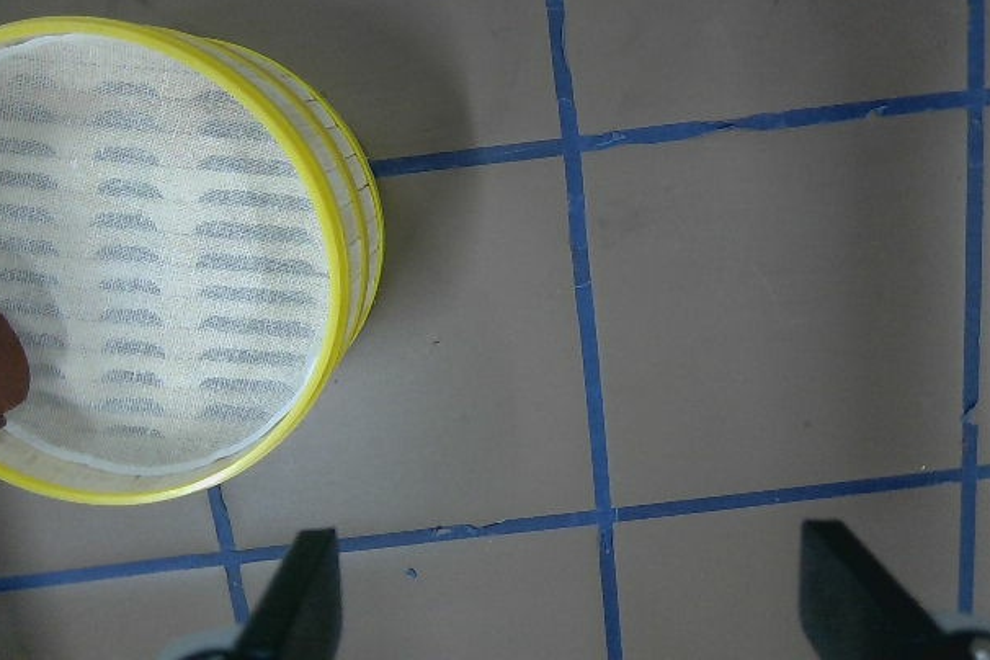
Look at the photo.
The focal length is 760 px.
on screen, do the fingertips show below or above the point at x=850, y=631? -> Above.
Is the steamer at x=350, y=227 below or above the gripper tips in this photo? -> Above.
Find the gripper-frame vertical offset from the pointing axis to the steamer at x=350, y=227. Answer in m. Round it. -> Up: 0.05 m.
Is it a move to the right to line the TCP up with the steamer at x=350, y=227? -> Nope.
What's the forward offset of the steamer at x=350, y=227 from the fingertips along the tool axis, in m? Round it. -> Approx. 0.20 m.
